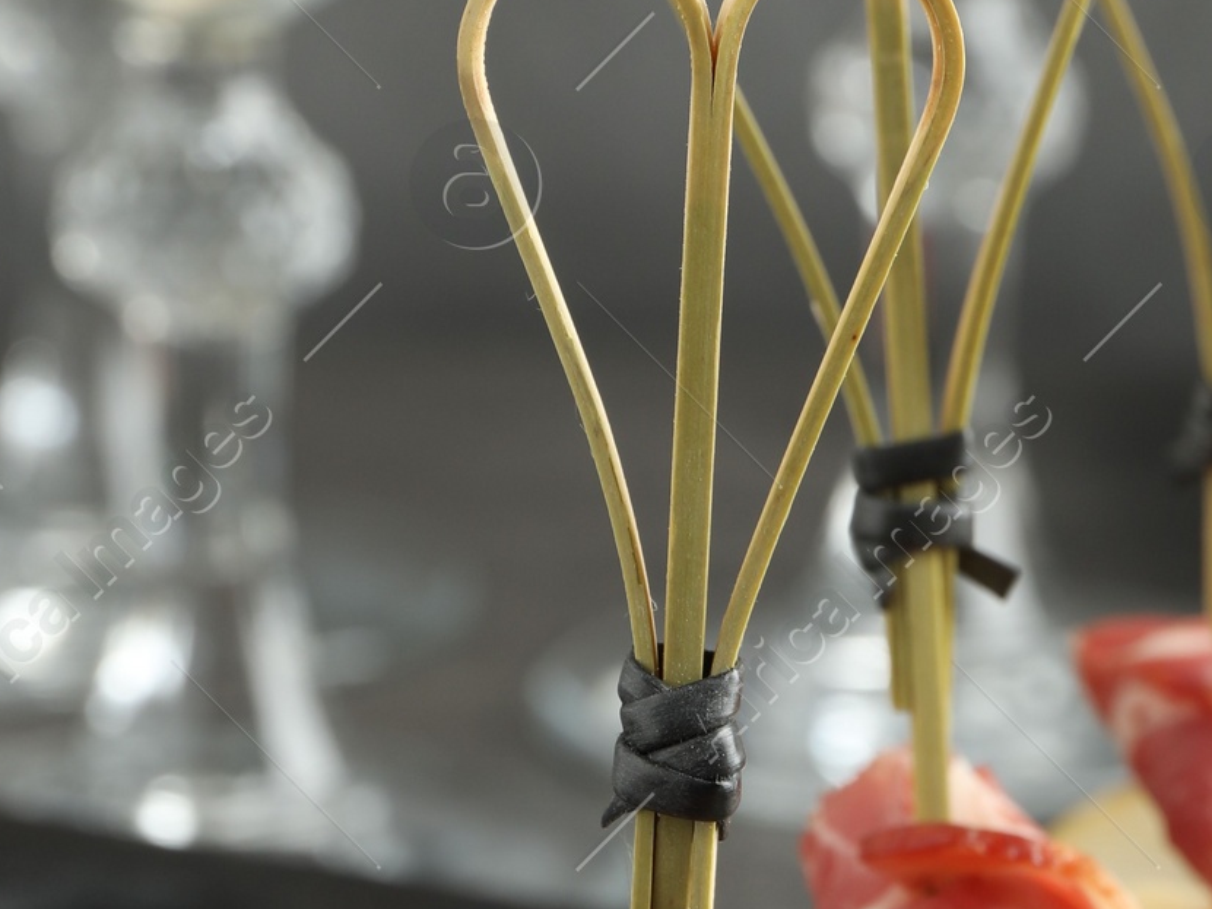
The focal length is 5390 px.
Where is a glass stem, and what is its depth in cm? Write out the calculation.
Location: (203, 404)
Edge pixels: (196, 18), (196, 832)
Apparent span = 832 - 18 = 814 px
Real span ≈ 6.7 cm
Distance from the camera = focal length · real span / apparent span = 5390 · 6.7 / 814 = 44.4 cm
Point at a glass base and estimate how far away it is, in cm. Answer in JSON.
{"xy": [140, 811], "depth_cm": 43.0}
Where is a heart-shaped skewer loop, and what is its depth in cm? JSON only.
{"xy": [701, 390], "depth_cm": 25.3}
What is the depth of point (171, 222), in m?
0.430
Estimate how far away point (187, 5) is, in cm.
42.8
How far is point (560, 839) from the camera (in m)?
0.438
